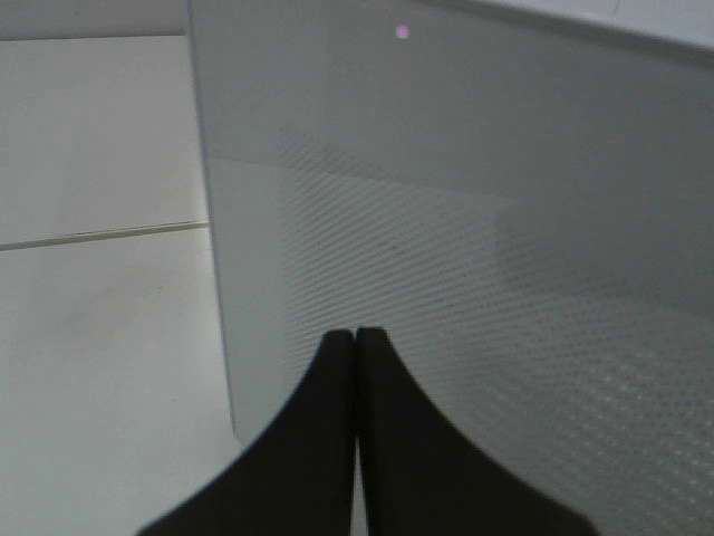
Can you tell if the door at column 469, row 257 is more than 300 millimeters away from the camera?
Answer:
No
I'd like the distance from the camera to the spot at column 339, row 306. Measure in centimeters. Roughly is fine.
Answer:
About 19 centimeters
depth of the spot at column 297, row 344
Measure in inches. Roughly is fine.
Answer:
About 8 inches
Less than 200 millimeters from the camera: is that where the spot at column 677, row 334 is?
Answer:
Yes
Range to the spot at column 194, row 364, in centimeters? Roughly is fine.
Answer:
About 36 centimeters
